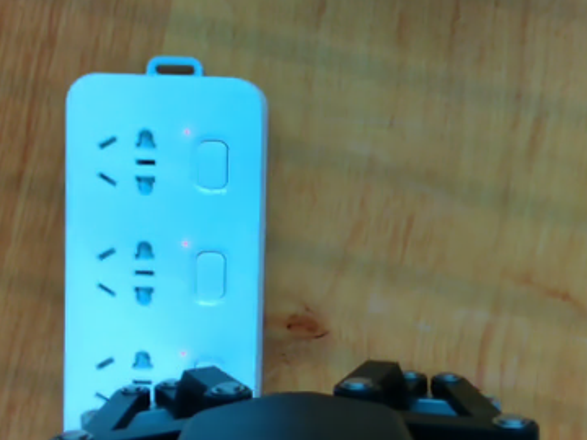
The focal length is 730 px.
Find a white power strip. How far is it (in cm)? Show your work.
Position in the image: (167, 126)
Endpoints: (65, 242), (263, 245)
Size in the image = √((263 - 65)² + (245 - 242)²) = 198 px
Actual size ≈ 7.5 cm
Depth = focal length × actual size / size in the image = 730 × 7.5 / 198 = 27.7 cm
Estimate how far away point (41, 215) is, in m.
0.309
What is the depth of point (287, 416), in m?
0.124
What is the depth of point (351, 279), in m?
0.307
